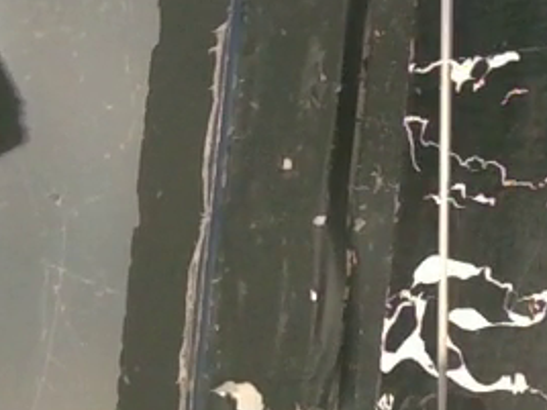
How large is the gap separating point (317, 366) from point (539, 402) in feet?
0.323

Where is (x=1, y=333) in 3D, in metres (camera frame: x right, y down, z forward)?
(-0.141, 0.070, 0.501)

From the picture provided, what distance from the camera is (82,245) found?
0.448 metres

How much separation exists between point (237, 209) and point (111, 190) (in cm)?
9.2

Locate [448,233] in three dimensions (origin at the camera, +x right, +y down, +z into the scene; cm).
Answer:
(5.5, 0.9, 27.5)

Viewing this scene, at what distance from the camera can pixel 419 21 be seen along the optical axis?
30.0cm

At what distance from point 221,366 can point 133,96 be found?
0.139 m

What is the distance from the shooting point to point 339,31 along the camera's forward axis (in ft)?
1.097

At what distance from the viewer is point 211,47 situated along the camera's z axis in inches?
15.21

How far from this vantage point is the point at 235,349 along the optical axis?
352 mm

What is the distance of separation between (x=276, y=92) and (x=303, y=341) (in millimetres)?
98

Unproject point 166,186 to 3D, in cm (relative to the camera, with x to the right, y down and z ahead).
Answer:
(-4.4, -0.7, 39.9)

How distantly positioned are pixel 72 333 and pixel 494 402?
0.818ft

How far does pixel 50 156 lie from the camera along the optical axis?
485 millimetres

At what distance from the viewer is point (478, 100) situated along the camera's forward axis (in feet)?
0.899

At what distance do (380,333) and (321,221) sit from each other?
5.3cm

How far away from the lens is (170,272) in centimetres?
38.6

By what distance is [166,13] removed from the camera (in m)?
0.418
